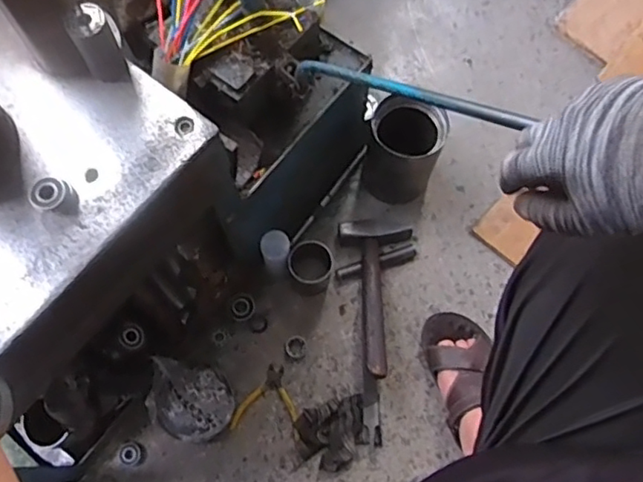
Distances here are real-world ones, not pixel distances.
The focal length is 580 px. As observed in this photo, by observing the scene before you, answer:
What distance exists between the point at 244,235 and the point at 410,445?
41.5cm

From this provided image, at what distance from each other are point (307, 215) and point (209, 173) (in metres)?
0.401

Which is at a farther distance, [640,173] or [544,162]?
[544,162]

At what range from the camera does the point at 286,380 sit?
925 millimetres

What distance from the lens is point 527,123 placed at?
0.452 meters

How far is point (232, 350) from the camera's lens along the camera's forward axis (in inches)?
36.82

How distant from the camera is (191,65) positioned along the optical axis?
27.38 inches

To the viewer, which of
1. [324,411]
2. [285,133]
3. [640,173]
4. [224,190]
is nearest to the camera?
[640,173]

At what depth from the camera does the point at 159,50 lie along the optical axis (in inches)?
27.56

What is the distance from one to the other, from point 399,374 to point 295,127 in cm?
42.6

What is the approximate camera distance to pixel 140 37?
76.4 centimetres

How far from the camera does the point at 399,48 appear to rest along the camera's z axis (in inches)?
45.64

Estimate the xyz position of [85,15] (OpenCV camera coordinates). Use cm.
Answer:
(-22.0, -21.0, 53.8)

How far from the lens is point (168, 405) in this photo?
875 millimetres

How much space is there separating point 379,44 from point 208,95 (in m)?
0.545

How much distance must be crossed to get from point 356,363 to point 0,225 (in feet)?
1.896

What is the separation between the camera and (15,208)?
554 mm

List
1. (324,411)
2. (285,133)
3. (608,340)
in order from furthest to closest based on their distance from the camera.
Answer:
(324,411)
(285,133)
(608,340)

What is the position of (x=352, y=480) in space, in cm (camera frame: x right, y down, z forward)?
(4.7, 36.7, 87.7)

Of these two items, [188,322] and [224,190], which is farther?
[188,322]

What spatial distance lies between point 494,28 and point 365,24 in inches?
10.12

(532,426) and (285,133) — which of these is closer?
(532,426)

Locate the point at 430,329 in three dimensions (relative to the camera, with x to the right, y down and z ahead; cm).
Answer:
(17.7, 14.5, 94.5)
